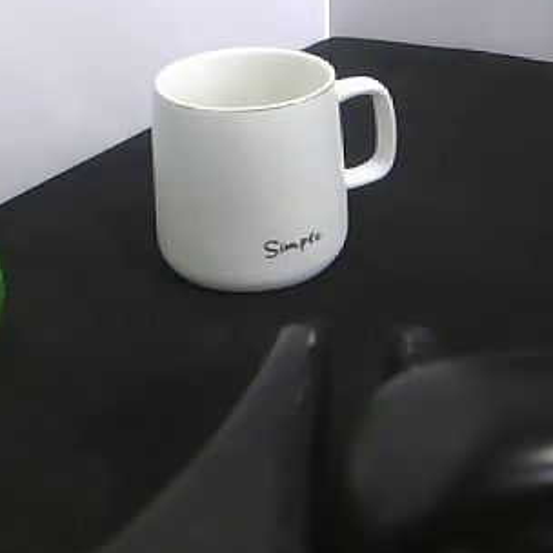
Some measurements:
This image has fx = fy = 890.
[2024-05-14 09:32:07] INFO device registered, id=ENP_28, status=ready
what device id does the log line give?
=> ENP_28
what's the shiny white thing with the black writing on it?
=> it's a mug with the word "simple" on it.
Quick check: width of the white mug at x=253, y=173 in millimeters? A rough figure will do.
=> 124mm
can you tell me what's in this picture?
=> a white mug with a handle sits on a black surface in front of a dark gripper, with pale walls behind and a bit of something green at the left edge.
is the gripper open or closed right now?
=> it's open
